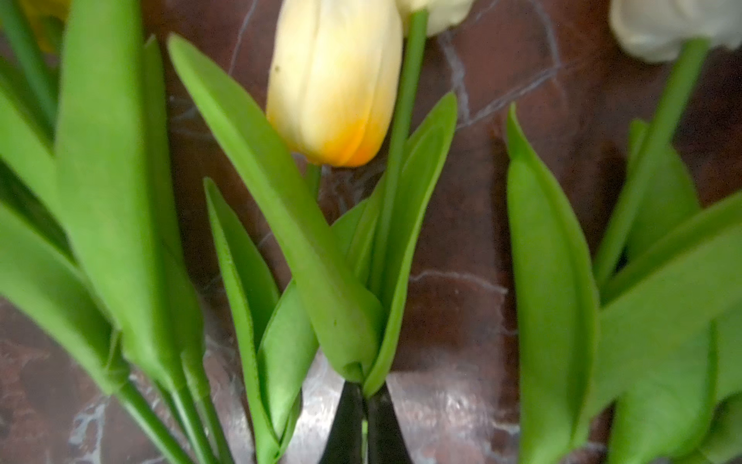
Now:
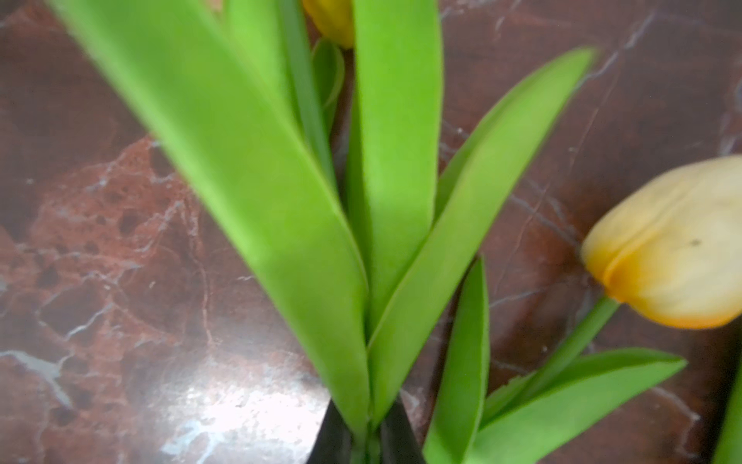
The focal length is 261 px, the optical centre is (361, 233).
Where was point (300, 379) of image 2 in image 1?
hidden
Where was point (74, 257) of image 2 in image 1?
out of view
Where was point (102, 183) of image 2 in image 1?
out of view
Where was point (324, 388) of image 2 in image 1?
hidden
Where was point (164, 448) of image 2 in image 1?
[70, 440]
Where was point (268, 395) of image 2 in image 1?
hidden
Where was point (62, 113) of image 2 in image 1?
out of view
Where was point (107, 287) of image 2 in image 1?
out of view
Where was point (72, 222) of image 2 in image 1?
out of view
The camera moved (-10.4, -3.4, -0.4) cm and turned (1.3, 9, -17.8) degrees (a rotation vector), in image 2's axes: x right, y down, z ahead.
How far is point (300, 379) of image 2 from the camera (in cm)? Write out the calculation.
Same point in image 1: hidden, so can't triangulate
Depth ~ 10.1 cm
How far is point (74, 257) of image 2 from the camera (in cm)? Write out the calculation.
Same point in image 1: out of view, so can't triangulate
Depth ~ 9.7 cm
